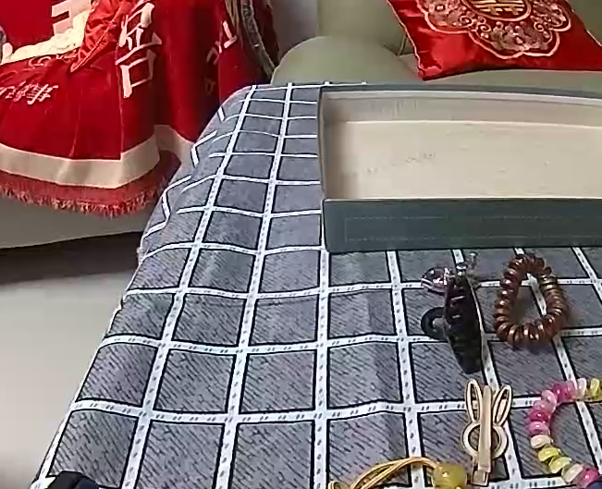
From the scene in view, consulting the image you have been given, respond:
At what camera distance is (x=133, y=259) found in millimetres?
1334

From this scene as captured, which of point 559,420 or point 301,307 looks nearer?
point 559,420

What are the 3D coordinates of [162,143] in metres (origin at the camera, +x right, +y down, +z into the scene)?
(-0.243, -0.180, 0.975)

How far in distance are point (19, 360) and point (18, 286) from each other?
25.9 centimetres

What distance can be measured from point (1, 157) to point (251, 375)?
95.1cm

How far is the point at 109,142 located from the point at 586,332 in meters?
0.908

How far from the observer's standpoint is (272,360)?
268 millimetres

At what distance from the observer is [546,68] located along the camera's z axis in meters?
0.940

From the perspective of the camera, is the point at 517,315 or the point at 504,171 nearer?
the point at 517,315

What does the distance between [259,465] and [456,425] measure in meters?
0.084

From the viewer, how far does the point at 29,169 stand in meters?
1.010

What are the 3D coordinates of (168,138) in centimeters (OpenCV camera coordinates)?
(-23.3, -19.0, 97.9)

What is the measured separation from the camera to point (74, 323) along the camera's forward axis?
1160 millimetres

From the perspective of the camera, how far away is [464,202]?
12.32 inches

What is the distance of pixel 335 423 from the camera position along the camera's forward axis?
233mm

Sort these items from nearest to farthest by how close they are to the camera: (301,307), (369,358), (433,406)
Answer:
(433,406) → (369,358) → (301,307)

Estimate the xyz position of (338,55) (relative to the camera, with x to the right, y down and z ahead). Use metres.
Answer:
(0.059, -0.313, 0.907)

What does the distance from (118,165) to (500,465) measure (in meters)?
0.921

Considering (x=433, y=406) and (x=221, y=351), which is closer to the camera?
(x=433, y=406)

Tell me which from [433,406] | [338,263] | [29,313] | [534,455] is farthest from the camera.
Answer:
[29,313]

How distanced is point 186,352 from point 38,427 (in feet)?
2.785

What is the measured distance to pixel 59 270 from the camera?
4.327ft

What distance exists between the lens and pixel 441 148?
1.457ft
